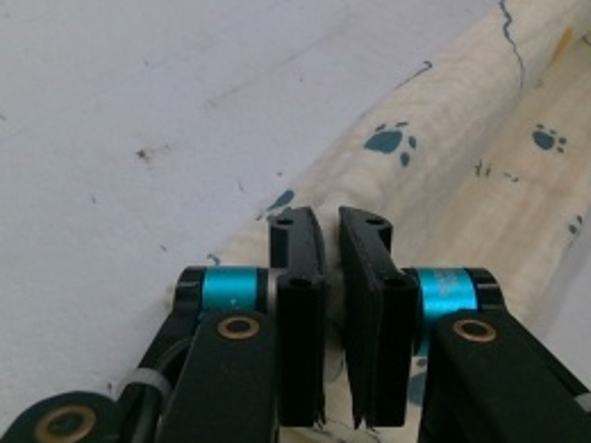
Query: Along the optical axis, what's the offset from point (294,391) to the cloth located at (458,146) (metres)? Round it. Number only.
Result: 0.09
Query: How far off is the cloth located at (458,146) from point (476,278) (metres)? Round it. Number only.
Result: 0.10
Query: Can you tell if point (226,112) is closer to the camera than point (476,278)?
Result: no
Query: the depth at point (142,157) (metres)? Round it. Number only.
Result: 0.19
Query: Which is the more distant of point (48,187) and point (501,39)?
Result: point (501,39)
